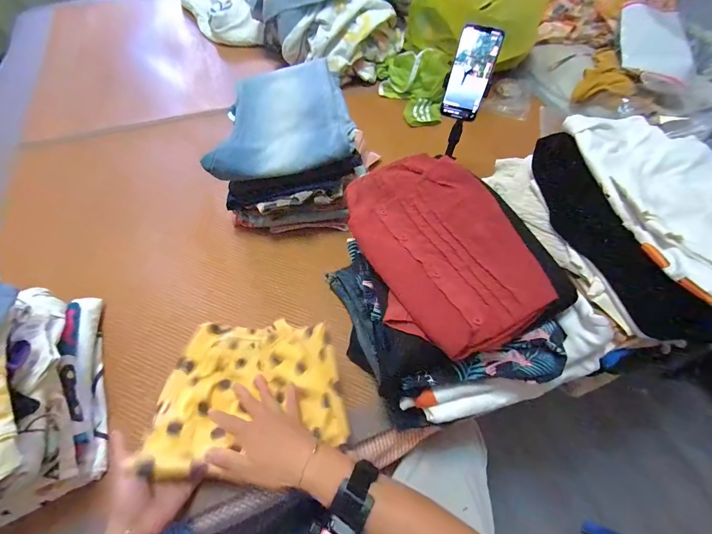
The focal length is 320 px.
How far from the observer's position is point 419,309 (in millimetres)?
406

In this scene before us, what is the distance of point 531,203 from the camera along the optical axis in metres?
0.481

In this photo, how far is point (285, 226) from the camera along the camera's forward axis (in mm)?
689

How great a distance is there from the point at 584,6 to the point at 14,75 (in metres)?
1.696

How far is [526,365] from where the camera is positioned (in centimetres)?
39.9

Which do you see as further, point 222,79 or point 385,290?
point 222,79

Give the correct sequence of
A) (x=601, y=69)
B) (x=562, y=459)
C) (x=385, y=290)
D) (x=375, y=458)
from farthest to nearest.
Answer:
(x=601, y=69) > (x=562, y=459) > (x=375, y=458) > (x=385, y=290)

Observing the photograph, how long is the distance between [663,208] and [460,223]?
0.799ft

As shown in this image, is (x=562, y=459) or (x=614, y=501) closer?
(x=614, y=501)

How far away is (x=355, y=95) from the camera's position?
3.099ft

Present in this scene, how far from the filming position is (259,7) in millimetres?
891

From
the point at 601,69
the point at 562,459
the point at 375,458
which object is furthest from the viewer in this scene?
the point at 601,69

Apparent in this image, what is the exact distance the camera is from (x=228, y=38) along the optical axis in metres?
1.042

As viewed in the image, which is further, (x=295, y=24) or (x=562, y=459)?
(x=295, y=24)

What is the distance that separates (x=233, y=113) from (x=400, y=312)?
56.4cm

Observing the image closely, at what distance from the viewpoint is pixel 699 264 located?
0.346 meters

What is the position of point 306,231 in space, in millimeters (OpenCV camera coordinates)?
(-112, -81, 730)

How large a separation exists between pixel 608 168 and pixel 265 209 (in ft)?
1.748

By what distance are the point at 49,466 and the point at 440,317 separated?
1.632 feet

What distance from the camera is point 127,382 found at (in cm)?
57.2

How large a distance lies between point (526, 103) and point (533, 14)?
0.224 m

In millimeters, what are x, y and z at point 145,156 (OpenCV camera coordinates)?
(-545, -286, 833)

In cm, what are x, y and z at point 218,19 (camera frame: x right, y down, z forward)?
(-43.9, -79.2, 102.7)
